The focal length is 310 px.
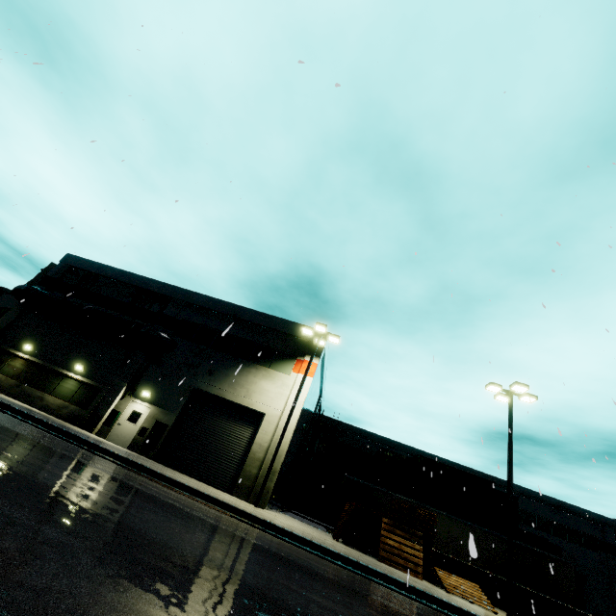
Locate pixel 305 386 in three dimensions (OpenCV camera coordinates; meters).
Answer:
(-0.15, 4.93, 19.34)

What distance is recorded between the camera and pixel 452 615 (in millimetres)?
8852

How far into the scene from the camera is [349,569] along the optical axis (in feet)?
30.9

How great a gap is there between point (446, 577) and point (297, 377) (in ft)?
38.4

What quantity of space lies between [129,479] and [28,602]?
8.23 meters

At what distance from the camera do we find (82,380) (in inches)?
790

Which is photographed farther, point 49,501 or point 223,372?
point 223,372

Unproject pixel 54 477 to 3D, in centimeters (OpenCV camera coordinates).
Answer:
(-460, 308, 558)

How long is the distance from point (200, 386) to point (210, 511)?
11.0 meters

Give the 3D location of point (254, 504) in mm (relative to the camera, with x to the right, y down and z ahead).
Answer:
(-2522, 9291, 14539)

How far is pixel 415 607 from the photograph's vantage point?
26.2ft

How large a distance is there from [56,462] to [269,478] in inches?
461

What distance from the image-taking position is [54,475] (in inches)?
225

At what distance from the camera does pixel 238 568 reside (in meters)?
4.85

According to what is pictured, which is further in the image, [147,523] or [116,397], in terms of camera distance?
[116,397]

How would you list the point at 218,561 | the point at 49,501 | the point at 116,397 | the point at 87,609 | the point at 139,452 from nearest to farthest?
the point at 87,609
the point at 49,501
the point at 218,561
the point at 139,452
the point at 116,397

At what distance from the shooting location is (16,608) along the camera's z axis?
1.96 metres

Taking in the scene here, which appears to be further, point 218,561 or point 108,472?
point 108,472

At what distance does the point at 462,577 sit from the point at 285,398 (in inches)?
528

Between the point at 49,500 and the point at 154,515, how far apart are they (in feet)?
7.37

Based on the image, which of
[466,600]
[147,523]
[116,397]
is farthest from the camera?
[116,397]

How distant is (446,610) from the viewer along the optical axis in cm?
917

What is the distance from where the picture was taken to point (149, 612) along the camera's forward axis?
256 cm
